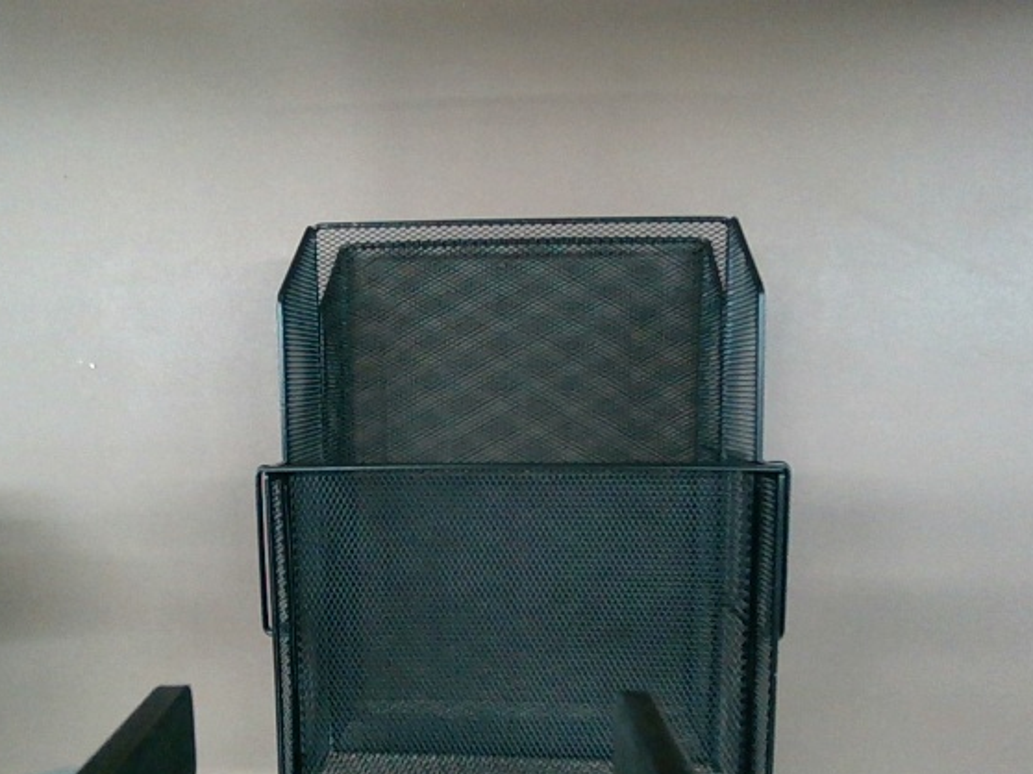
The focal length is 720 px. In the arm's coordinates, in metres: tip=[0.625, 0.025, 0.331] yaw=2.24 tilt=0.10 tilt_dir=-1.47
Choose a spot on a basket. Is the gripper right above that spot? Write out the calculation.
Basket: pixel (521, 469)
Going straight down, the gripper lands at: (480, 504)
Error right in the picture ≈ 0.027 m
Error up in the picture ≈ 0.037 m
Picture right, in the arm's axes = (cos(yaw), sin(yaw)) = (cos(2.24), sin(2.24)) = (-0.620, 0.784)
Picture up, in the arm's axes = (-sin(yaw), cos(yaw)) = (-0.784, -0.620)
Move = error right × picture right + error up × picture up = 0.027 × (-0.620, 0.784) + 0.037 × (-0.784, -0.620) = (-0.046, -0.002) m
Goal = tip + move = (0.625, 0.025) + (-0.046, -0.002) = (0.579, 0.023) m
Length of the move = √((-0.046)² + (-0.002)²) = 0.046 m
Lined up (within 0.02 m)? 0.046 ≥ 0.02, so no
